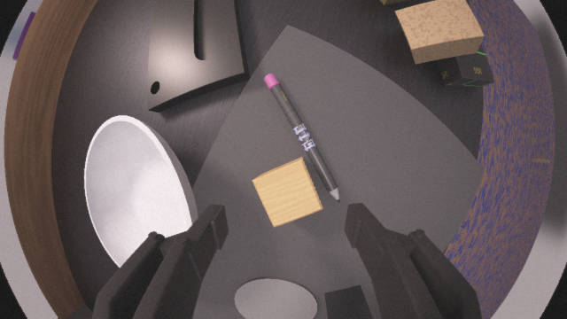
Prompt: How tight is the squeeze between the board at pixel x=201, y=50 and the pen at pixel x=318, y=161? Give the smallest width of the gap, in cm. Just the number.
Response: 1.4

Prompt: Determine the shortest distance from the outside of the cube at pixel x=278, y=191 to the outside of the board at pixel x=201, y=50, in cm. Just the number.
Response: 8.0

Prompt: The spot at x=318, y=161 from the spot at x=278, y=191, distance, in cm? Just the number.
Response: 4.2

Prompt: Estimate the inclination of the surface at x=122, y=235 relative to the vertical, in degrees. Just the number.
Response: 39

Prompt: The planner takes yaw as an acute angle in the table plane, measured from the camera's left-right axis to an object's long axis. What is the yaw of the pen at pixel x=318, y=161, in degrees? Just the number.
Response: 61

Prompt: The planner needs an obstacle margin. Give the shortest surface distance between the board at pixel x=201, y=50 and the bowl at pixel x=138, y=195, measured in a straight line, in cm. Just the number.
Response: 2.4

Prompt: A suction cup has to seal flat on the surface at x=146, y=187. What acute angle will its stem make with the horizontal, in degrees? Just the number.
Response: 90

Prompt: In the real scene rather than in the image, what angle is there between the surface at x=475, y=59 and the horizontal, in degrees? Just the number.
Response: 0

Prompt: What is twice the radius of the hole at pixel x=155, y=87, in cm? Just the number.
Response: 1.4

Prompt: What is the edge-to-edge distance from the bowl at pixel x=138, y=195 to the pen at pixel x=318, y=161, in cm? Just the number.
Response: 8.8

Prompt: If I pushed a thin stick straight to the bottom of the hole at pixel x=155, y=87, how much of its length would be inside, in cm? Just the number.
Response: 1.0

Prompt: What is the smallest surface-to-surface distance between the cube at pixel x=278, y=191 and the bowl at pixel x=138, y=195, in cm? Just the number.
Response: 4.5

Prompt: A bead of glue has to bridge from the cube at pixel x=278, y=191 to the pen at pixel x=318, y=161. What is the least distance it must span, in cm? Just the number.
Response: 0.4

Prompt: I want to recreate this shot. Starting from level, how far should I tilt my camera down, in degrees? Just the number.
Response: 84

